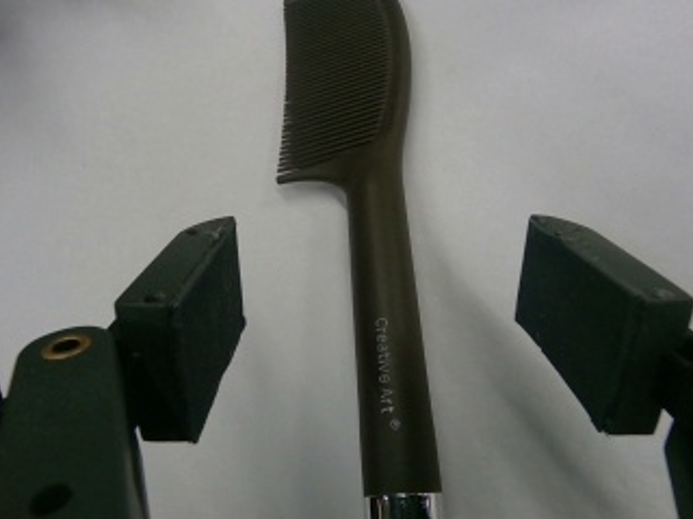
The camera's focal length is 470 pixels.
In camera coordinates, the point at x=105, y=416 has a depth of 6 centimeters.
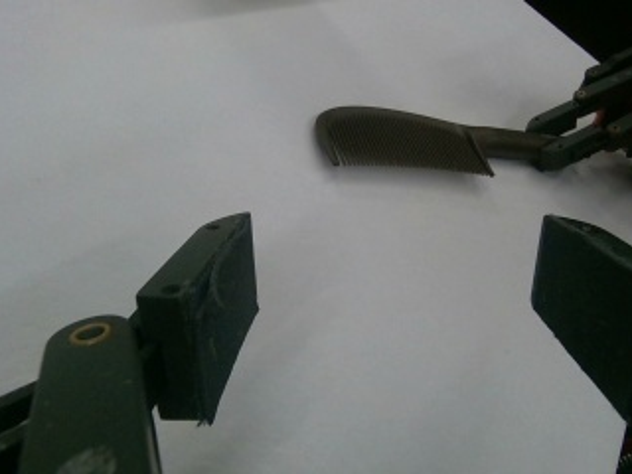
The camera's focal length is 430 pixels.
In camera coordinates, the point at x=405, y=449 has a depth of 16 centimeters.
